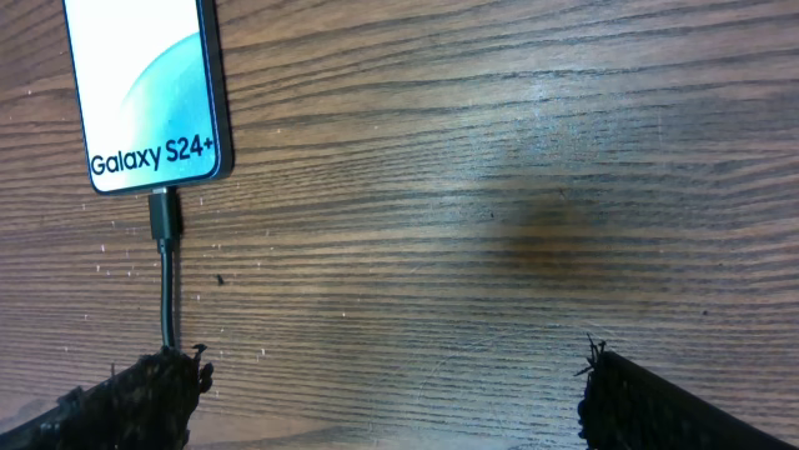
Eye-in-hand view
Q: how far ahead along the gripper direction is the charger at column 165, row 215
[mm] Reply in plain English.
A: Looking down the gripper's axis, the fingertips are behind the charger at column 165, row 215 by 87 mm.
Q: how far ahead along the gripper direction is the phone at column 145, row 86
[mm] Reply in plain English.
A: Looking down the gripper's axis, the fingertips are behind the phone at column 145, row 86 by 106 mm.
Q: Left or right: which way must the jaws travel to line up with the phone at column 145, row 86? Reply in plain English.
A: Compared with the jaws, the phone at column 145, row 86 is off to the left.
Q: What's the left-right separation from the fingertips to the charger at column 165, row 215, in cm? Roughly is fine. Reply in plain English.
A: The side-to-side move that centers the gripper on the charger at column 165, row 215 is 10 cm to the left.
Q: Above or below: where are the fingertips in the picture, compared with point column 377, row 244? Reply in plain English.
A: The fingertips appear below point column 377, row 244 in the picture.
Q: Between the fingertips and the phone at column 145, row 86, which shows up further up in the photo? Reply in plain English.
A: The phone at column 145, row 86 is further up in the photo.
